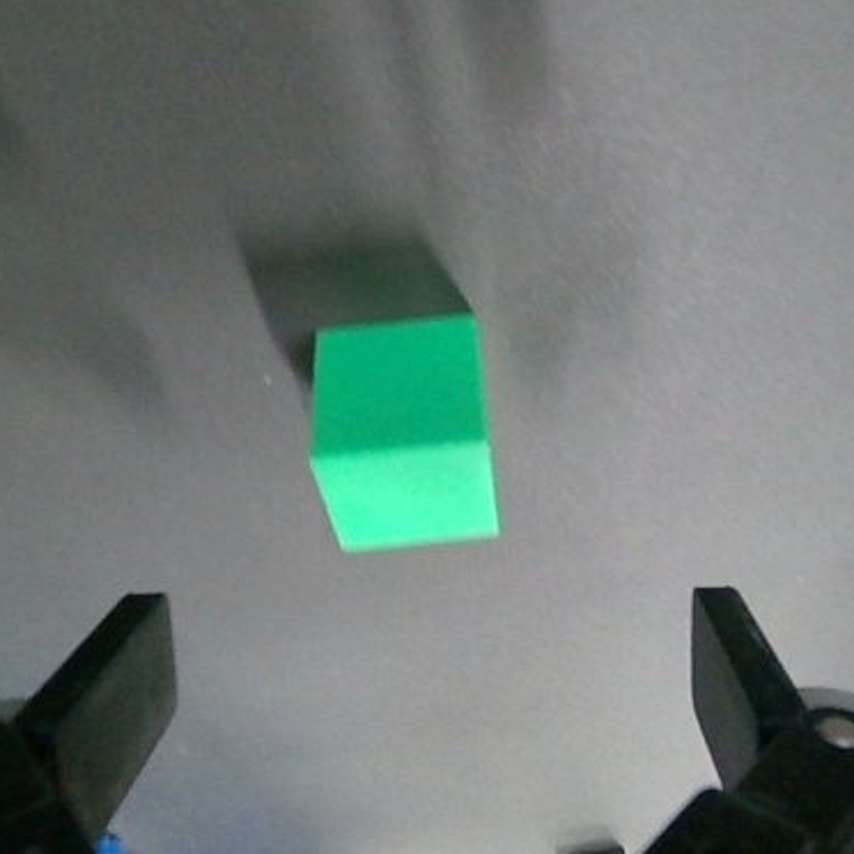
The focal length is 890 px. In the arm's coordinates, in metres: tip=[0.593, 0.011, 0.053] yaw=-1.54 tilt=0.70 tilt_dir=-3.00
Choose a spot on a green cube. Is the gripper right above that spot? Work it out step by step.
Green cube: at (405, 435)
Where the gripper would land: (427, 508)
Error right in the image ≈ -0.003 m
Error up in the image ≈ 0.020 m
Image right, in the arm's axes = (cos(yaw), sin(yaw)) = (cos(-1.54), sin(-1.54)) = (0.031, -1.000)
Image up, in the arm's axes = (-sin(yaw), cos(yaw)) = (1.000, 0.031)
Move = error right × image right + error up × image up = -0.003 × (0.031, -1.000) + 0.020 × (1.000, 0.031) = (0.020, 0.004) m
Goal = tip + move = (0.593, 0.011) + (0.020, 0.004) = (0.613, 0.015) m
Length of the move = √(0.020² + 0.004²) = 0.02040 m
Lined up (within 0.02 m)? 0.02040 ≥ 0.02, so no
